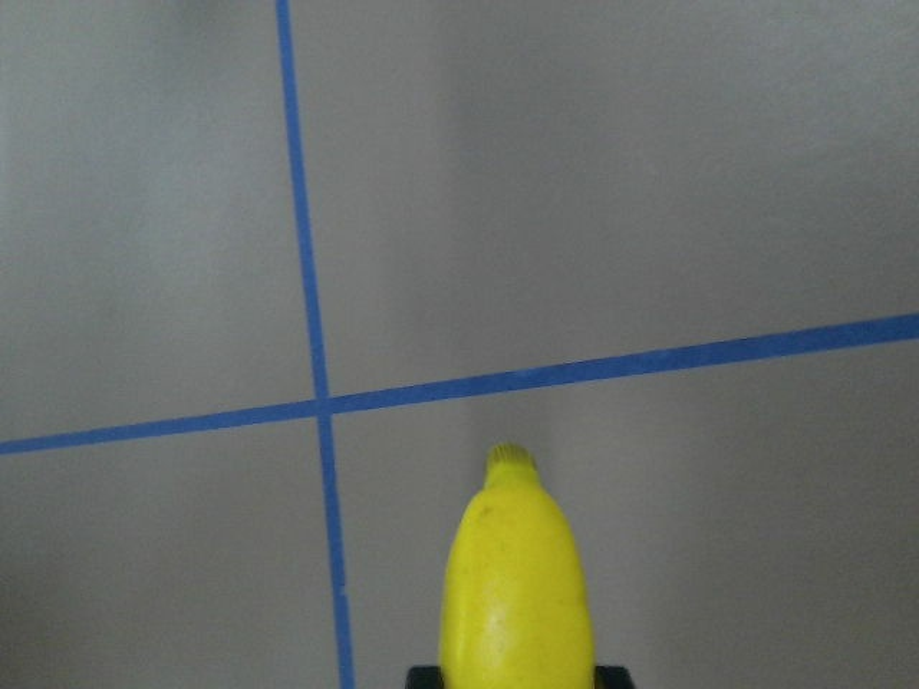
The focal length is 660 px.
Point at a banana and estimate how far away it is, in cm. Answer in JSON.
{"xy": [514, 617], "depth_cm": 14.7}
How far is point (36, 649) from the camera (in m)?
0.479
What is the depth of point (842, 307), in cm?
27.2
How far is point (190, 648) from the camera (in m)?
0.414
